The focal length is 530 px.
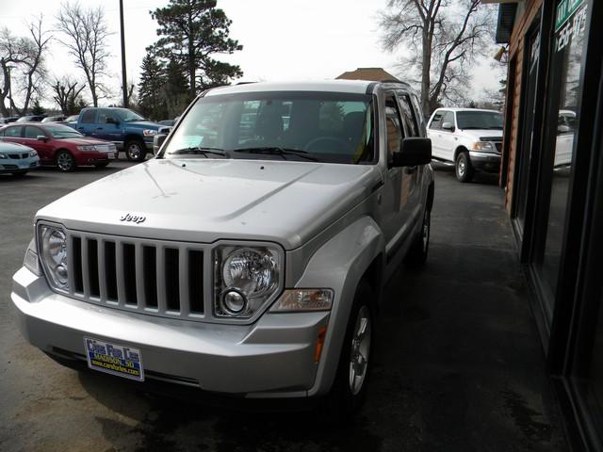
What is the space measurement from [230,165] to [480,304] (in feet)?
9.01

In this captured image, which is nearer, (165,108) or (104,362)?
(104,362)

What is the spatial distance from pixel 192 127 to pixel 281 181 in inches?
56.4

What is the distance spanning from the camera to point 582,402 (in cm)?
303

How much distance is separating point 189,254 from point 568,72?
3.73 m

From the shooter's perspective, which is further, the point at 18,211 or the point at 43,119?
the point at 43,119

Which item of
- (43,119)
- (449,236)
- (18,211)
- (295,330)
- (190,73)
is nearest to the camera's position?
(295,330)

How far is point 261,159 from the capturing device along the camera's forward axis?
146 inches

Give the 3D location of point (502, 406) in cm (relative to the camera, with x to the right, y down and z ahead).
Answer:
(121, 108, 317)

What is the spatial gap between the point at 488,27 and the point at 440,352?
37.4 meters

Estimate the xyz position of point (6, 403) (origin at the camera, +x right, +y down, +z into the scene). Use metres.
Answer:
(-1.77, 1.07, 3.16)

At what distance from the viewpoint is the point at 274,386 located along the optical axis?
2352mm

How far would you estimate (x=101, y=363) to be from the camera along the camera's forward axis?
2.57 m

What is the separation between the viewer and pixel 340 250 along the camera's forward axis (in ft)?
8.88

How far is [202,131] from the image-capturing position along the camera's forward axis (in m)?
4.16

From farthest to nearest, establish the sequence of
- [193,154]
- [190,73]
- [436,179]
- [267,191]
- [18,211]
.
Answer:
1. [190,73]
2. [436,179]
3. [18,211]
4. [193,154]
5. [267,191]

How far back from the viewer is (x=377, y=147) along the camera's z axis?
373cm

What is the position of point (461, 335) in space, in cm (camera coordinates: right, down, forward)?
(127, 87, 420)

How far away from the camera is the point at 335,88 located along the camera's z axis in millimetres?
4102

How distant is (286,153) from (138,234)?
4.95 ft

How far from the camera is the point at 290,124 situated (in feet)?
12.9

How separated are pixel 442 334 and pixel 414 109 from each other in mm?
2359

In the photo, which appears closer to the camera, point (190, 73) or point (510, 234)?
point (510, 234)
